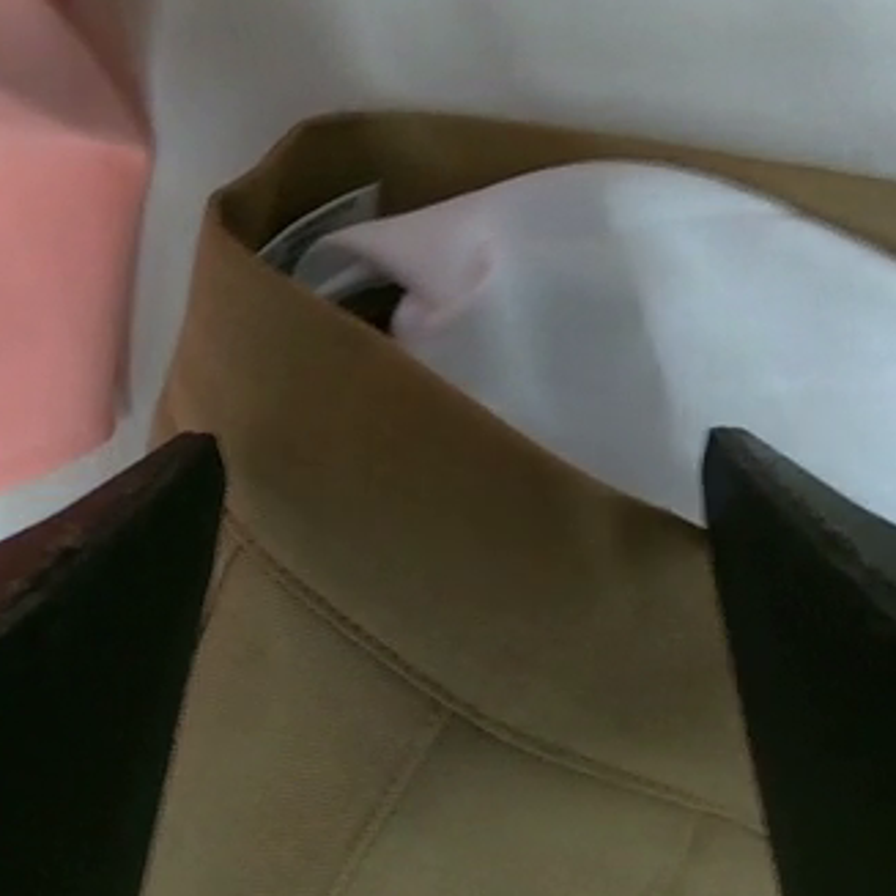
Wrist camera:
**How far am I from the khaki cloth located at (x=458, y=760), measured at the fingertips?**
Something like 4.4cm.

